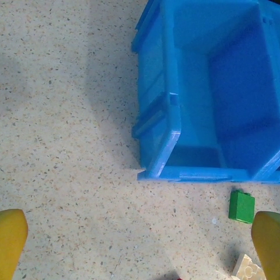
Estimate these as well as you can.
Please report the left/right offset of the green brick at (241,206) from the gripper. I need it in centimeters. right: 14.6 centimeters
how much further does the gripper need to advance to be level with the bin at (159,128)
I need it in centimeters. 14.1 centimeters
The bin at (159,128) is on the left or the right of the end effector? right
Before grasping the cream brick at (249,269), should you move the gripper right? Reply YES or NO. YES
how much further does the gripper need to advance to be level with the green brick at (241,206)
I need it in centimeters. 17.9 centimeters
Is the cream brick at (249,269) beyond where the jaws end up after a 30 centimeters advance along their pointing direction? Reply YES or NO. NO
